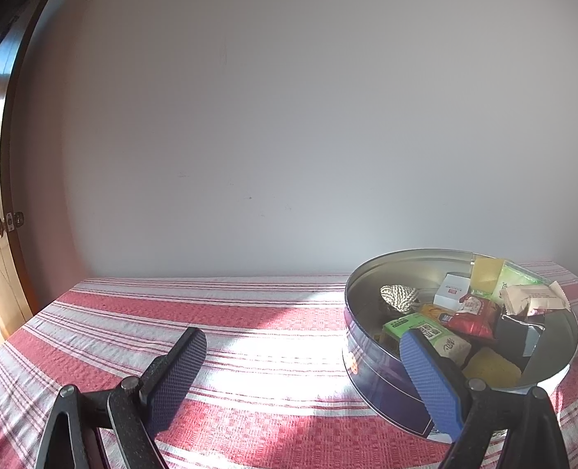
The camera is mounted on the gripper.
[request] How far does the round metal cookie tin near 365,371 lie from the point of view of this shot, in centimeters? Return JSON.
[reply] {"value_cm": 16.0}
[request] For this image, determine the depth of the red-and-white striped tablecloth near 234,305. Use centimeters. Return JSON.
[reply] {"value_cm": 33.8}
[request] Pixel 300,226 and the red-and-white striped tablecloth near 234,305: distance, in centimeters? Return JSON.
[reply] {"value_cm": 16.3}
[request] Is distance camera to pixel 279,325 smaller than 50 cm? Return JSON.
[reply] {"value": true}
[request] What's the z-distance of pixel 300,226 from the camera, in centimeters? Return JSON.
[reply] {"value_cm": 40.9}
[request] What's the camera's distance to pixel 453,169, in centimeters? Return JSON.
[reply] {"value_cm": 35.0}
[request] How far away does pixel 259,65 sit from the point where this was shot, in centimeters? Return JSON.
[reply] {"value_cm": 34.5}
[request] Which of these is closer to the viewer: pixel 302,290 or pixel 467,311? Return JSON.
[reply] {"value": "pixel 467,311"}
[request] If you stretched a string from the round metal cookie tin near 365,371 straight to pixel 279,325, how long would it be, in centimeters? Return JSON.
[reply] {"value_cm": 14.4}
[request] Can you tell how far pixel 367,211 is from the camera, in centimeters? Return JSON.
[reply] {"value_cm": 38.9}
